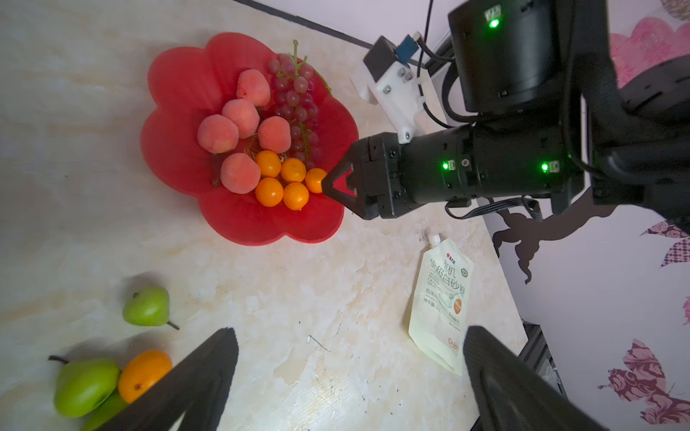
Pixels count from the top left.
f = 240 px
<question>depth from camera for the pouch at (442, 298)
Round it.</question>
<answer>The camera is separated from the pouch at (442, 298) by 0.42 metres.</answer>
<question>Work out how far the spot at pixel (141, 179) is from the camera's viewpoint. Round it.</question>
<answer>The scene depth at the spot at pixel (141, 179) is 0.24 metres.</answer>
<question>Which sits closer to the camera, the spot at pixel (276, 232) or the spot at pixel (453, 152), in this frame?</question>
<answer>From the camera's viewpoint, the closer of the spot at pixel (276, 232) and the spot at pixel (453, 152) is the spot at pixel (453, 152).</answer>
